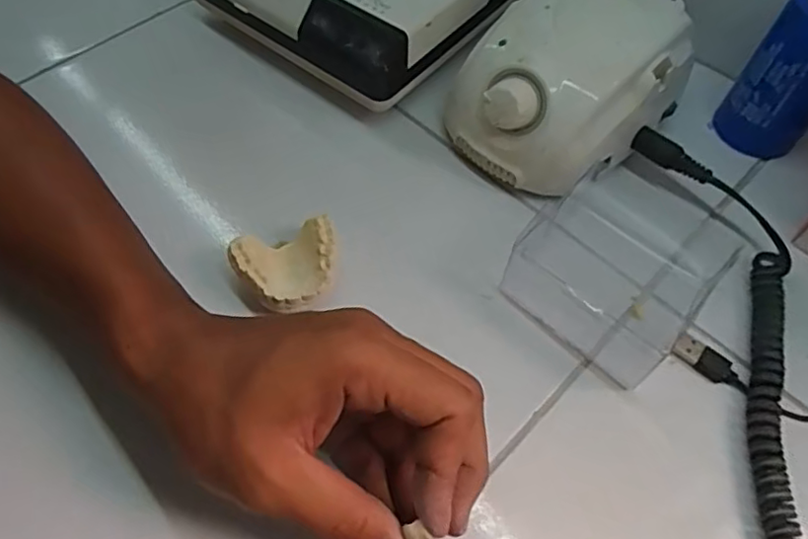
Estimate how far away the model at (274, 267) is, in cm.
33.0
